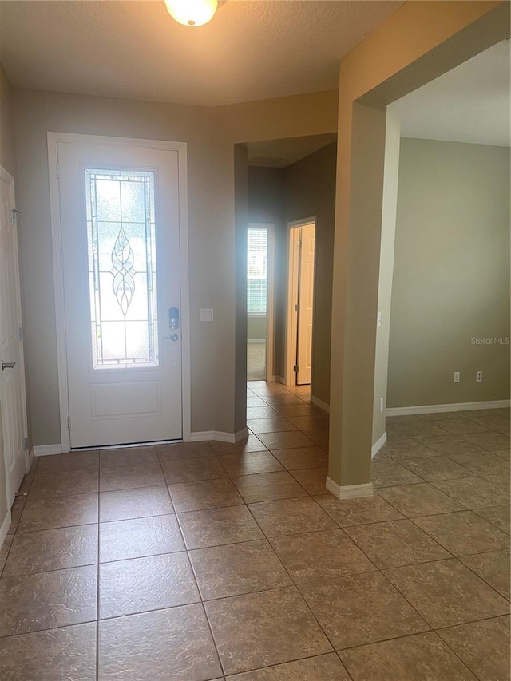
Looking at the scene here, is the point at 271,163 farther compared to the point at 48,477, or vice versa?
the point at 271,163

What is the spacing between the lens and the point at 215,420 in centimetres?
423

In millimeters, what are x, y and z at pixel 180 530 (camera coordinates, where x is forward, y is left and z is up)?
(2752, 433, -1090)

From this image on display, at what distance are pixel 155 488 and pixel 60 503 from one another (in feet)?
1.97

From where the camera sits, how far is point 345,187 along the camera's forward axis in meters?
2.92

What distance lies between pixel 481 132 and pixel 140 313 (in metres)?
3.53

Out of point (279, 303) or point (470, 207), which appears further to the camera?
point (279, 303)

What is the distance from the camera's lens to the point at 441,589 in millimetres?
2266

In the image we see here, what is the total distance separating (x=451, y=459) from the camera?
12.7 ft

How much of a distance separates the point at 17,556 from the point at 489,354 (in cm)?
480

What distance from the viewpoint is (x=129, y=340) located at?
3.89 metres

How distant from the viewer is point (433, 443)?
167 inches

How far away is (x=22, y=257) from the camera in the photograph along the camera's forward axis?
3.57 meters

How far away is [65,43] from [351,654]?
334cm

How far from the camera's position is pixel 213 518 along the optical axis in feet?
9.45

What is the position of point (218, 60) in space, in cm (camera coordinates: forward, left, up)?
(292, 23, 170)

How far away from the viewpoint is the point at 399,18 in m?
2.32

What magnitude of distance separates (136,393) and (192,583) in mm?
1970

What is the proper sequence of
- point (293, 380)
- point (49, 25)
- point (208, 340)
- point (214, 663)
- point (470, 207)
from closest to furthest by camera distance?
point (214, 663) → point (49, 25) → point (208, 340) → point (470, 207) → point (293, 380)

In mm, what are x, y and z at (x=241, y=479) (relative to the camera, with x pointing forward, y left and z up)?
(3436, 100, -995)

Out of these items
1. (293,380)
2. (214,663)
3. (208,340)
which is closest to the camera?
(214,663)

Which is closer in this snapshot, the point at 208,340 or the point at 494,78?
the point at 494,78

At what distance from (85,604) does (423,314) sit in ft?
13.3
